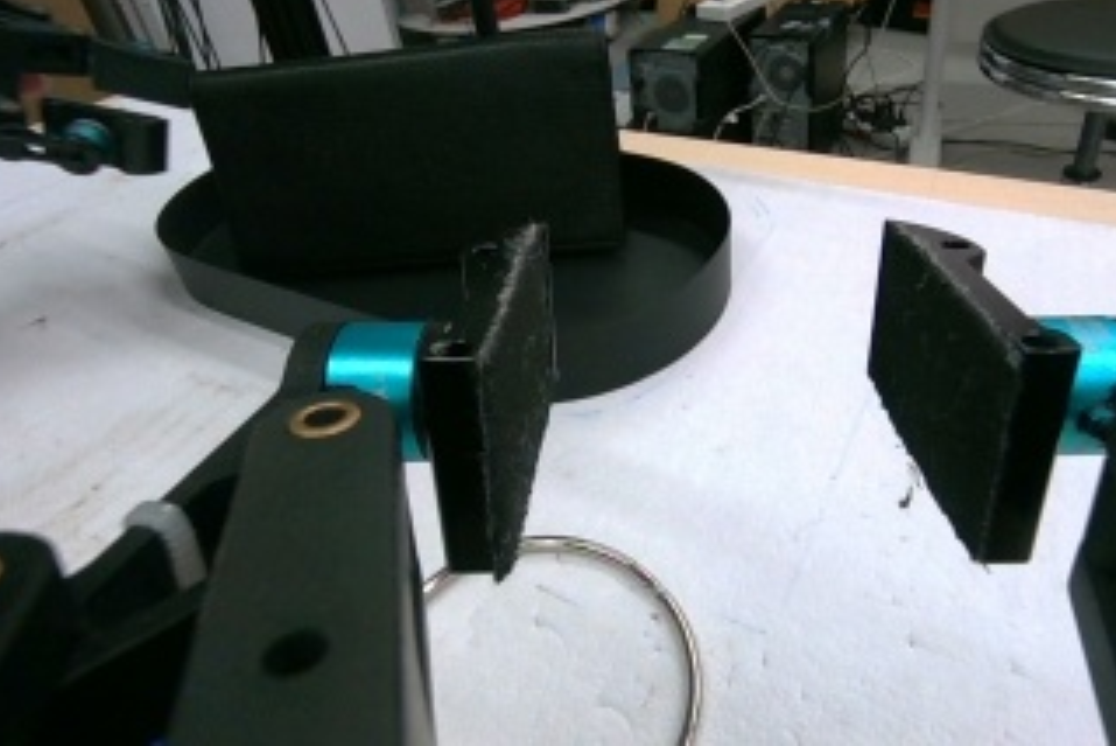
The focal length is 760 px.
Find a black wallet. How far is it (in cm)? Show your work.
Position in the image: (393, 155)
Edges: (214, 175), (618, 135)
Span in the image = √((618 - 214)² + (175 - 135)²) = 406 px
True span ≈ 19.4 cm
Distance from the camera = focal length · true span / span in the image = 760 · 19.4 / 406 = 36.3 cm
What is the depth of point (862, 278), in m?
0.328
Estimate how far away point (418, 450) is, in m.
0.084
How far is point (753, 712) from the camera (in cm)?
18.2
